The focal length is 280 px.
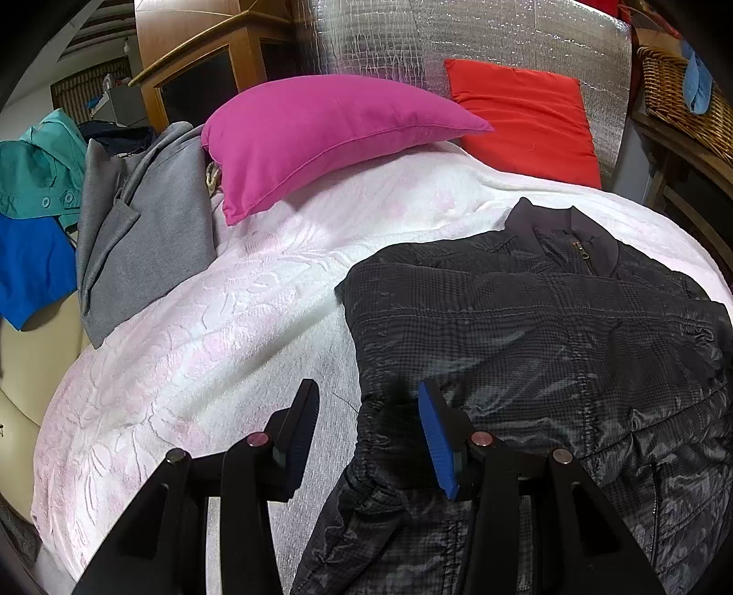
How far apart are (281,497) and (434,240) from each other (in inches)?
11.93

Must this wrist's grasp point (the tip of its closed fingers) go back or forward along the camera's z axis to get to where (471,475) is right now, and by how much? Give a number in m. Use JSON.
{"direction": "back", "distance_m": 0.063}

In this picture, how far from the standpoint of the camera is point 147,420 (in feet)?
0.613

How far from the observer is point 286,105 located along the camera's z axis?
0.255 meters

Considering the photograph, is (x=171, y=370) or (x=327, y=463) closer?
(x=327, y=463)

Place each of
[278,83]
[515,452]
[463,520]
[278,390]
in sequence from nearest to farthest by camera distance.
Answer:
[515,452], [463,520], [278,390], [278,83]

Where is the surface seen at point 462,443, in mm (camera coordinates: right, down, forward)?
(29, 39, 75)

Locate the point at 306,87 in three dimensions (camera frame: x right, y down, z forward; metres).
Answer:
(-0.078, -0.296, 0.272)

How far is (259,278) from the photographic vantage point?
318 mm

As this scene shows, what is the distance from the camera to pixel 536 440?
0.119m

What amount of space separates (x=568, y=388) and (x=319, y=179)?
1.289 ft

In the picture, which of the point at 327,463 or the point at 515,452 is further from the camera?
the point at 327,463

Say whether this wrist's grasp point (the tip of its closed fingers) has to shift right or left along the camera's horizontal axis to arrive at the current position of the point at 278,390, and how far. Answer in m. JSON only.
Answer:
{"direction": "left", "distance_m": 0.068}

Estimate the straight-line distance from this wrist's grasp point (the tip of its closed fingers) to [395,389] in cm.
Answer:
2.9

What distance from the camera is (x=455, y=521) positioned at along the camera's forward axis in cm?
11.8

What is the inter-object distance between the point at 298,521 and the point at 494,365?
154 millimetres

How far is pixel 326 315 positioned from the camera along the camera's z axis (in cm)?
25.6

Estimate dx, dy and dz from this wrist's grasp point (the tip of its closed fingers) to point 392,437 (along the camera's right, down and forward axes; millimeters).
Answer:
(14, 29, 4)

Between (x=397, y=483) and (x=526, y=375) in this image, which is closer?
(x=397, y=483)

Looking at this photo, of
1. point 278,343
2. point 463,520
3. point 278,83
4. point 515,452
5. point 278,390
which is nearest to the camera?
point 515,452

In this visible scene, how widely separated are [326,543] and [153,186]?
1.741 feet

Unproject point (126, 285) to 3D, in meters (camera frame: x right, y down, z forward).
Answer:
(-0.349, -0.042, 0.297)

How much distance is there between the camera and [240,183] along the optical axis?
0.260 meters

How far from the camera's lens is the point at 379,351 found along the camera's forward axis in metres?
0.172

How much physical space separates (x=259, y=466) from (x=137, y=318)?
37.5 centimetres

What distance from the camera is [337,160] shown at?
304mm

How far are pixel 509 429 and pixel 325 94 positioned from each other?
1.237 feet
